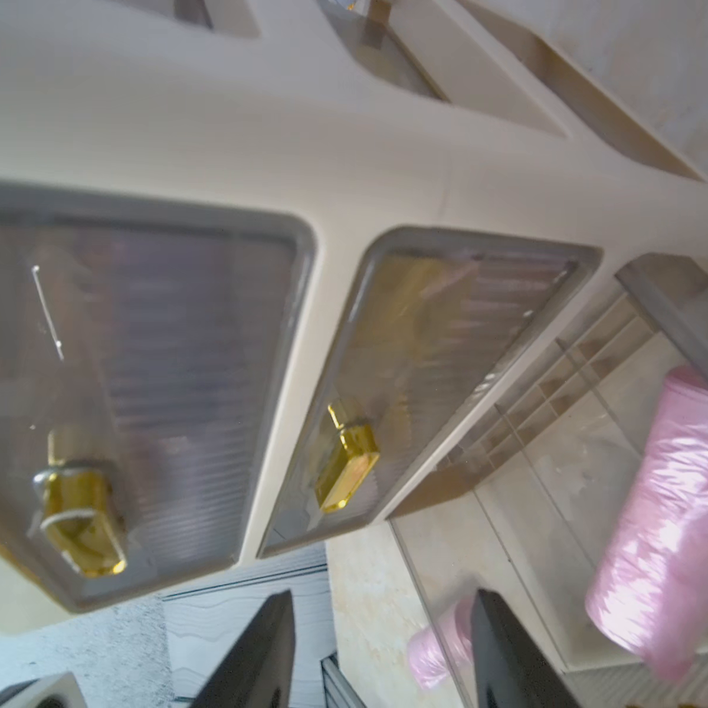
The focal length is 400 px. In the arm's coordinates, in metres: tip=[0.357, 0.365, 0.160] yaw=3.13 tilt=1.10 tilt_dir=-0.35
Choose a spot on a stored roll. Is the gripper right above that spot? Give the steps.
Stored roll: at (684, 507)
Where the gripper would land: (633, 508)
Gap right in the image ≈ 0.016 m
Gap up in the image ≈ 0.007 m
Image right, in the arm's axes = (cos(yaw), sin(yaw)) = (cos(3.13), sin(3.13)) = (-1.000, 0.012)
Image up, in the arm's axes = (-sin(yaw), cos(yaw)) = (-0.012, -1.000)
Move = gap right × image right + gap up × image up = 0.016 × (-1.000, 0.012) + 0.007 × (-0.012, -1.000) = (-0.016, -0.007) m
New position = tip + move = (0.357, 0.365) + (-0.016, -0.007) = (0.341, 0.358) m
Length of the move = √((-0.016)² + (-0.007)²) = 0.017 m
Lined up (within 0.02 m)? 0.017 < 0.02, so yes
